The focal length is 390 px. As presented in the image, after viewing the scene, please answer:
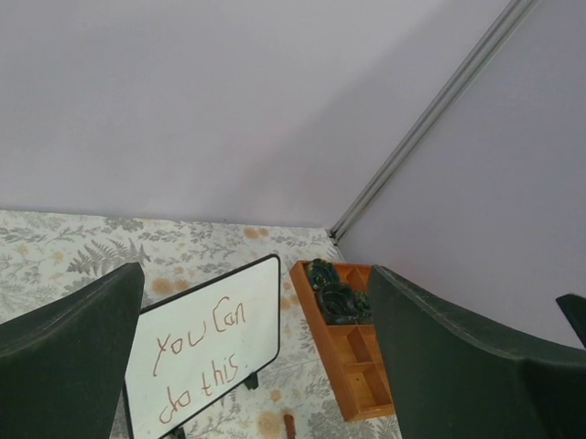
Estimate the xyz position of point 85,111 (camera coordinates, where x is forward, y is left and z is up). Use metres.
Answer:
(0.618, 0.339, 0.178)

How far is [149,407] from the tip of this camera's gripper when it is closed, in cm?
46.4

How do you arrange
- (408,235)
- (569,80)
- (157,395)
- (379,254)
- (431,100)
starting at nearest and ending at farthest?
(157,395) → (569,80) → (431,100) → (408,235) → (379,254)

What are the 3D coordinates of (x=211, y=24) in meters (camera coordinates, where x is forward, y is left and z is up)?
(0.599, 0.127, 0.301)

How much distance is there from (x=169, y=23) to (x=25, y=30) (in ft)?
0.638

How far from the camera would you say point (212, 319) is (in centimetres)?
56.9

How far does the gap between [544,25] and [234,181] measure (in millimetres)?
669

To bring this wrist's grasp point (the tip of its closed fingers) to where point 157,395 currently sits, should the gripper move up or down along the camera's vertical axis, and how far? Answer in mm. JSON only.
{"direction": "down", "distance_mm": 219}

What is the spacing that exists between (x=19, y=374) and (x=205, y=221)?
87.5 cm

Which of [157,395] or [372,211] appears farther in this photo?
[372,211]

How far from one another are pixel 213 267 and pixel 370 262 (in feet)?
1.477

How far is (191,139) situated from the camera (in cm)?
74.3

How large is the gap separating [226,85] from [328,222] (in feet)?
1.836

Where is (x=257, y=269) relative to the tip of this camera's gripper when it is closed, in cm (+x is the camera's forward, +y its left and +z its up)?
(47.7, 4.3, -5.9)

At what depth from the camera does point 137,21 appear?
55.2 cm

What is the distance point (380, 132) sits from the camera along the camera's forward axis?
938mm

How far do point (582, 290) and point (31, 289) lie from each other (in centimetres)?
92.6

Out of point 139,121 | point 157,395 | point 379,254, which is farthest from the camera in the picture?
point 379,254

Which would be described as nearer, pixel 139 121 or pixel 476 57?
pixel 139 121

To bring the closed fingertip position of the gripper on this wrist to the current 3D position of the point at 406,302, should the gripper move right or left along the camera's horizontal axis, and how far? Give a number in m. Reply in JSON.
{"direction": "right", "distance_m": 0.046}

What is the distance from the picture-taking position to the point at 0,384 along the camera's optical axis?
0.063 meters

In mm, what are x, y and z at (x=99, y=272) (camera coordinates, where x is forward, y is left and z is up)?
(696, 356, -97)

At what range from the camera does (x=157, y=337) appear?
498 millimetres

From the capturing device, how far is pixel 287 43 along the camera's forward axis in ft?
2.219

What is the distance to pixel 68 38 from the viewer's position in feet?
1.743

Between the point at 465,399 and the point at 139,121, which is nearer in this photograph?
the point at 465,399

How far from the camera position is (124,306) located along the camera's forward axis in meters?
0.124
